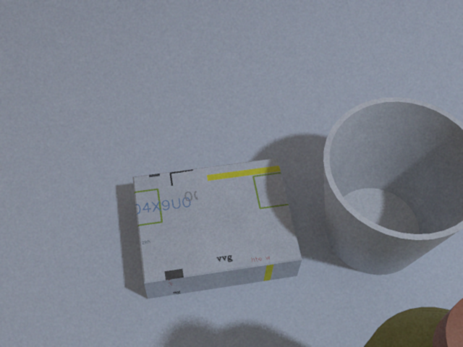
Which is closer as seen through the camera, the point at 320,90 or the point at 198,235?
the point at 198,235

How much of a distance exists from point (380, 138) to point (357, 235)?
2.70 inches

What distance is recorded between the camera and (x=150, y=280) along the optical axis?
349mm

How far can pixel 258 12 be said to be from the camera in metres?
0.486

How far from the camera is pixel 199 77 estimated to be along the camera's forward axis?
17.84 inches

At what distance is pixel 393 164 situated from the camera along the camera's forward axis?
0.388 m

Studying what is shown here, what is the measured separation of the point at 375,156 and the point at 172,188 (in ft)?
0.399

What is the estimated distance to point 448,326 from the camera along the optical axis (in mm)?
185

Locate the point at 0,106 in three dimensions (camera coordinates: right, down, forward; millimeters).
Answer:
(-156, -45, 436)

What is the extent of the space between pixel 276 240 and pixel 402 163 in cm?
9.0

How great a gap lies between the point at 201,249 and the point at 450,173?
14.5 centimetres

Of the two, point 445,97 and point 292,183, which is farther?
point 445,97

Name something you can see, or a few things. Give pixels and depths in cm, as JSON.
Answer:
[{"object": "cup", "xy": [392, 183], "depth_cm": 39.9}]

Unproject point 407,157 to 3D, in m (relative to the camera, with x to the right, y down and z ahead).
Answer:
(0.103, -0.009, 0.380)

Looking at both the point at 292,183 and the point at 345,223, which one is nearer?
the point at 345,223

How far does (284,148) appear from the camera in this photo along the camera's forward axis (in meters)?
0.425

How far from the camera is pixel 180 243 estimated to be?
0.361 meters

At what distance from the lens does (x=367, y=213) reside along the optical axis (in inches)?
15.67
